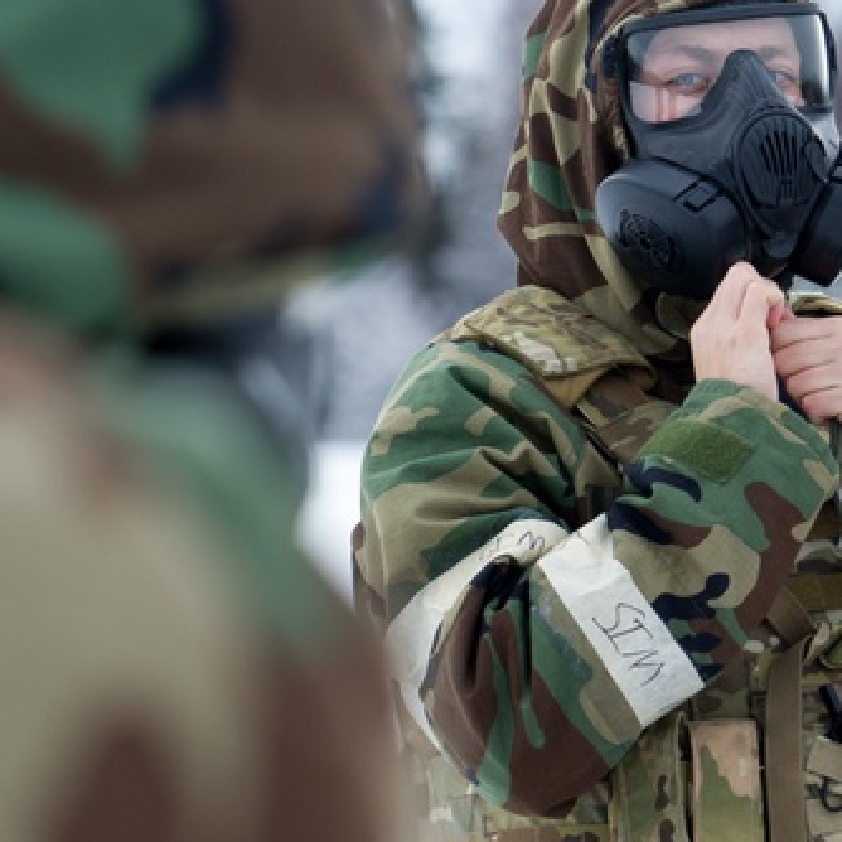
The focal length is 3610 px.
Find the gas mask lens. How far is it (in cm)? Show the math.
Position in the image: (714, 44)
Edges: (628, 69), (828, 46)
Size in pixels = √((828 − 628)² + (69 − 46)²) = 201 px
True size ≈ 15.5 cm
Depth = focal length × true size / size in pixels = 3610 × 15.5 / 201 = 278.4 cm
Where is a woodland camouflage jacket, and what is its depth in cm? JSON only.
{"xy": [709, 538], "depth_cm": 254.3}
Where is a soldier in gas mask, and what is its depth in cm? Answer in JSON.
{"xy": [739, 578], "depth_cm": 254.3}
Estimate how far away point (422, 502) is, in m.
2.687
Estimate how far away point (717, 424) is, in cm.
260.6
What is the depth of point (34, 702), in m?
1.215
